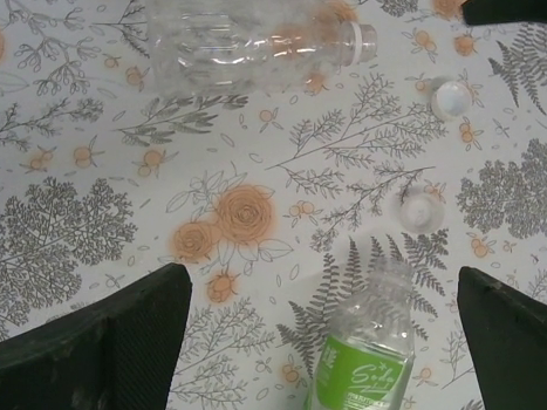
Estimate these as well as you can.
**To grab the green-labelled bottle @ (x=357, y=403) from the side while staying clear of the white cap @ (x=451, y=100), approach from its left or right side, camera's view?**
Left

**From the camera's view, is the claim 'the green-labelled bottle @ (x=357, y=403) is not right of the white cap @ (x=451, y=100)' mistaken?**
No

